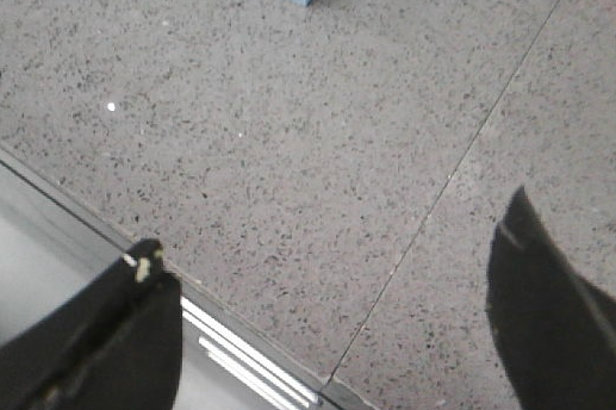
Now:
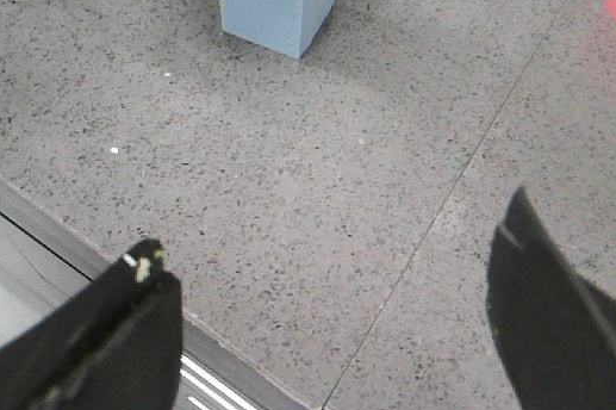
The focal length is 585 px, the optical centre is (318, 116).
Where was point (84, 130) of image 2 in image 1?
[78, 85]
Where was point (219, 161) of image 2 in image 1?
[222, 119]
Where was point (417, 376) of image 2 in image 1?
[428, 344]
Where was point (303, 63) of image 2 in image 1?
[310, 11]
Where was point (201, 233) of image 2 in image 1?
[205, 195]
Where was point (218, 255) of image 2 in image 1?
[222, 219]
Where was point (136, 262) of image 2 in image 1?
on the gripper
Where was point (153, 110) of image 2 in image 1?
[150, 63]
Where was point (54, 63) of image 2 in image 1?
[44, 11]
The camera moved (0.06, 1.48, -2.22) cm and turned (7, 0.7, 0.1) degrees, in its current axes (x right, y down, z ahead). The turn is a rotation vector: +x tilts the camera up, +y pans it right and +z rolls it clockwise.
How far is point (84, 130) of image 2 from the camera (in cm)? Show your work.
Same point in image 1: (78, 85)
Lens distortion: small
Corrected for the turn = (78, 85) rotated by (-7, -0.7, -0.1) degrees = (69, 157)
Parallax in y = 157 - 130 = 27 px
Pixels from centre = 157 - 116 = 41 px
Depth = (focal length * move down - pixels from centre * move ahead) / parallax = (585 * 1.48 - 41 * (-2.22)) / 27 = (865.8 - (-91.02)) / 27 = 956.82 / 27 = 35.4 cm
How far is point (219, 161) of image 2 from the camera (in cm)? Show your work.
Same point in image 1: (222, 119)
Lens distortion: small
Corrected for the turn = (222, 119) rotated by (-7, -0.7, -0.1) degrees = (214, 191)
Parallax in y = 191 - 161 = 30 px
Pixels from centre = 191 - 116 = 75 px
Depth = (focal length * move down - pixels from centre * move ahead) / parallax = (585 * 1.48 - 75 * (-2.22)) / 30 = (865.8 - (-166.5)) / 30 = 1032.3 / 30 = 34.4 cm
